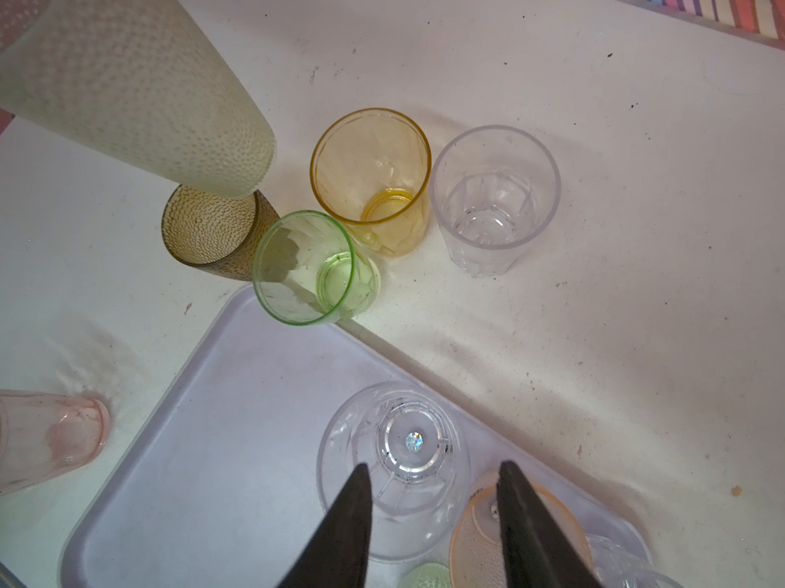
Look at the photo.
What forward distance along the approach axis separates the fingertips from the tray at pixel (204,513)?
Looks like 10 cm.
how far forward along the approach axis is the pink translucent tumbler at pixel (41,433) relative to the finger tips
About 11 cm, forward only.
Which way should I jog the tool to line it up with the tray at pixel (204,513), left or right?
The answer is left.
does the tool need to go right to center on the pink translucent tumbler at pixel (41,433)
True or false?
false
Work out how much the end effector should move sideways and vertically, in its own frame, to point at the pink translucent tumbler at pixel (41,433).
You'd move 29 cm to the left and 10 cm down.
